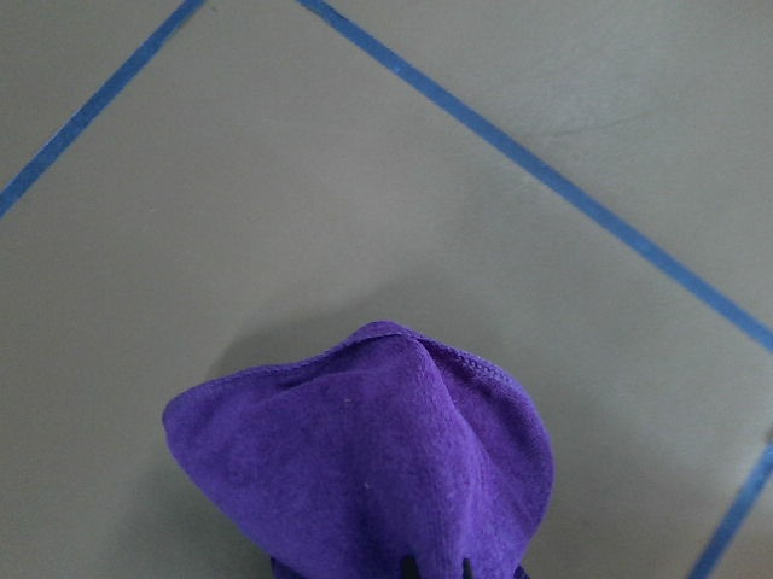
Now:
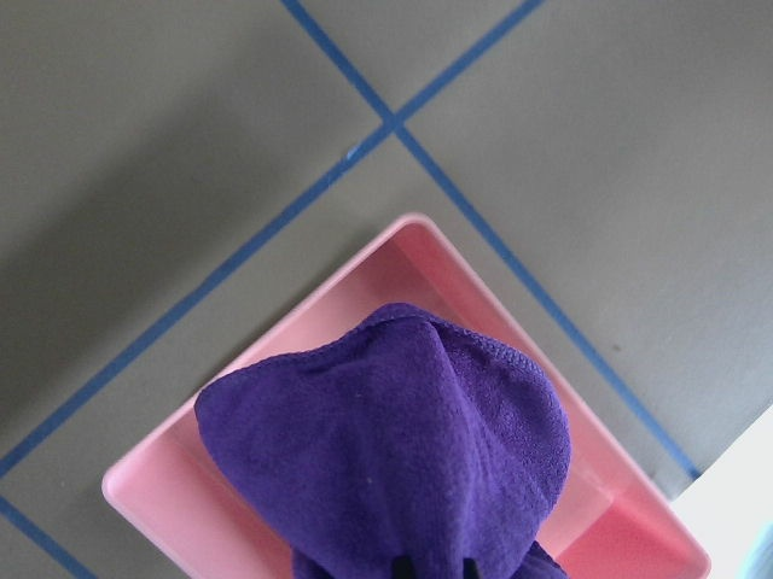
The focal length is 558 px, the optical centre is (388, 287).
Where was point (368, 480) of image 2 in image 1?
moved
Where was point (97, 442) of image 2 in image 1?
out of view
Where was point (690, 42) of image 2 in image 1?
out of view
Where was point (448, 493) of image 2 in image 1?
moved
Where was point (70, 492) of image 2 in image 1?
out of view
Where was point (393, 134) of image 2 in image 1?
out of view
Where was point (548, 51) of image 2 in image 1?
out of view
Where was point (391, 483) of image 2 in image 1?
moved
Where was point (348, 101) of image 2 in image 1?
[726, 427]
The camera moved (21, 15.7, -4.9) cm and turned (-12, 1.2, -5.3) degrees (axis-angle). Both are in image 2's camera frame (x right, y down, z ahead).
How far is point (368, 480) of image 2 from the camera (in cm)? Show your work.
Match in image 1: it moved, so can't triangulate
Depth by eye ≈ 16.8 cm
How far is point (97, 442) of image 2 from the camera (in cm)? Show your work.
Match in image 1: out of view, so can't triangulate
Depth by eye ≈ 38.5 cm
